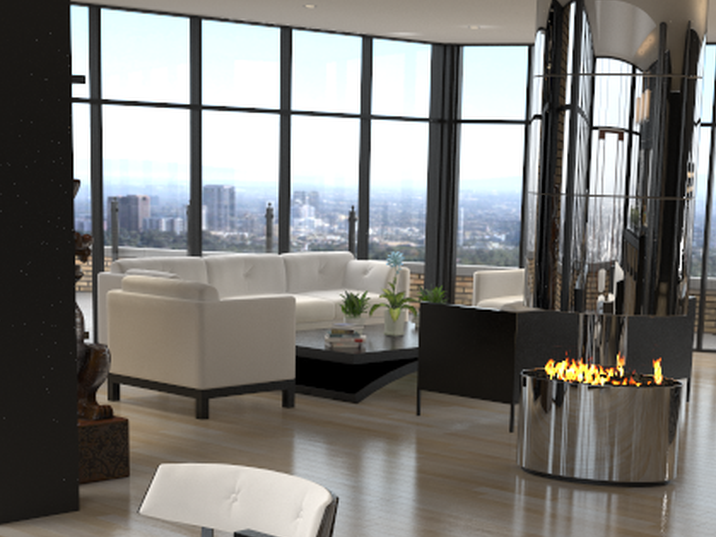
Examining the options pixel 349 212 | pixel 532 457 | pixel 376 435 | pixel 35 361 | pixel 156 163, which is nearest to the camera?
pixel 35 361

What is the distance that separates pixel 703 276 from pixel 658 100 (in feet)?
21.2

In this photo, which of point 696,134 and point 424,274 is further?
point 424,274

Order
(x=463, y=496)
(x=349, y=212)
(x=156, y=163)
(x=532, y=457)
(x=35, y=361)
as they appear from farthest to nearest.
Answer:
1. (x=349, y=212)
2. (x=156, y=163)
3. (x=532, y=457)
4. (x=463, y=496)
5. (x=35, y=361)

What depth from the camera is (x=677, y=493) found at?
25.1ft

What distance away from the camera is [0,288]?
663 centimetres

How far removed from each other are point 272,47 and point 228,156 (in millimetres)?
1031

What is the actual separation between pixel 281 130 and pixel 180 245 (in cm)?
146

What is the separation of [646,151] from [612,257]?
0.54 meters

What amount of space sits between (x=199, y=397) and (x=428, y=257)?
18.0 feet

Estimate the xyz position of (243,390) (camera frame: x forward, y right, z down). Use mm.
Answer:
(9792, -743, 791)

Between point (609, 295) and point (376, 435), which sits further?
point (376, 435)

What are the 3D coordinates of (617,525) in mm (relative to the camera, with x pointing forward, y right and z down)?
(6897, 1207, 1186)

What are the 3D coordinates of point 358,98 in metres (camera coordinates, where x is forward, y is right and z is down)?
(13.89, 0.00, -1.50)

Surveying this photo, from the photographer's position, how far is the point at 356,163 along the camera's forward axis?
13.9 meters

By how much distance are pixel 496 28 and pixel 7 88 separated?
6.90 meters

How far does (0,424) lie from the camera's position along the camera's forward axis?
6.65 metres

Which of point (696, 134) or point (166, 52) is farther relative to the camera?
point (166, 52)

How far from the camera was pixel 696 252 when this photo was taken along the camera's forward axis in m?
13.9

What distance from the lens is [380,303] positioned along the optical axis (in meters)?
11.6

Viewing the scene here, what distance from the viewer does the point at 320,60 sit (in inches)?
533

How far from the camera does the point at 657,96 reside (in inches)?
300

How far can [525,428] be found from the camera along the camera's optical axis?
8053mm
